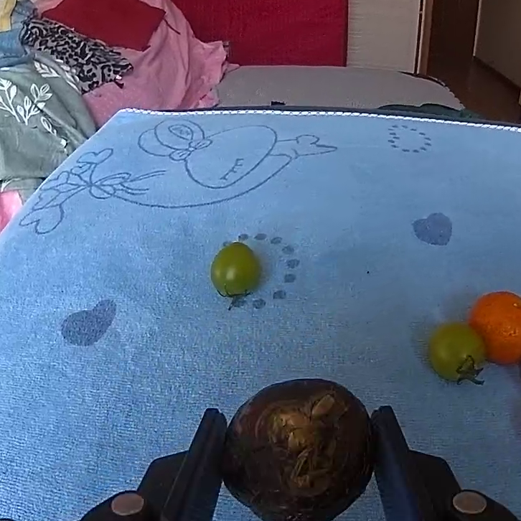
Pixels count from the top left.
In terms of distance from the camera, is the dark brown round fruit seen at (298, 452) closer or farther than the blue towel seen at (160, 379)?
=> Closer
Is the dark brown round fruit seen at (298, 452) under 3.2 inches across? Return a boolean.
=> True
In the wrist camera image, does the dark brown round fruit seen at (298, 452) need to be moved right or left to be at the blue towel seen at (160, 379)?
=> Left
